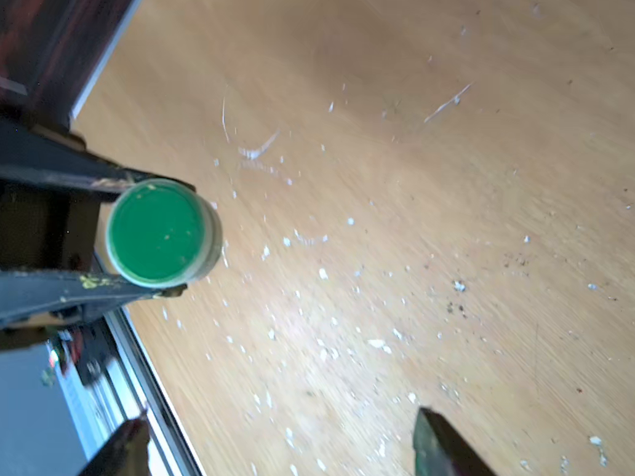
Query: Along the approach axis only, how far from the fingertips to the green lid? Reply in plain English.
Result: The green lid lies ahead of the gripper tips, along the gripper axis, by 4.8cm.
Query: Q: lateral offset of the green lid from the end effector's fingertips. Reply in plain English.
Result: For the fingers to line up with the green lid, the hand should shift 3.7cm to the left.
